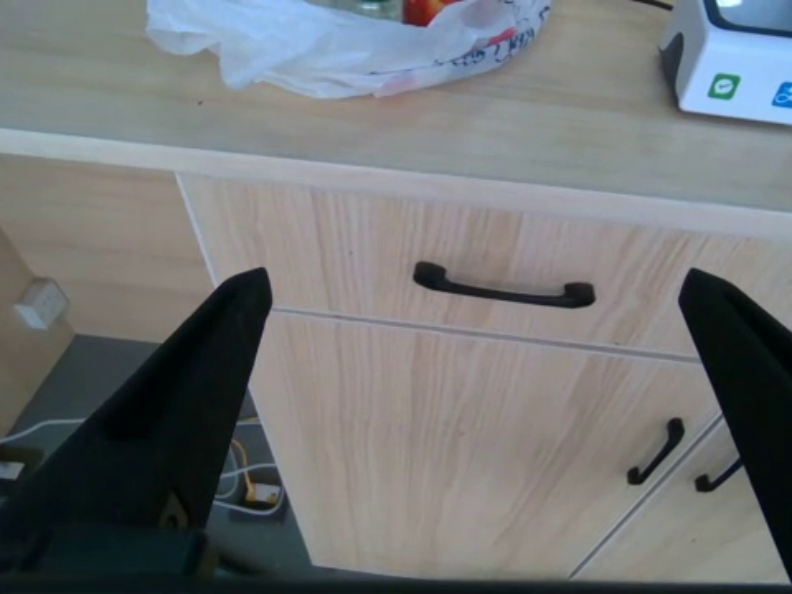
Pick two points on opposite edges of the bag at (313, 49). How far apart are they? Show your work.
Actual span: about 24.2 cm
Edges: (165, 49), (520, 49)
Span in pixels = 520 - 165 = 355 px
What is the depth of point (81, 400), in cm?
124.2
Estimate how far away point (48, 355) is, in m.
1.258
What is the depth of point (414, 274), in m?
0.368
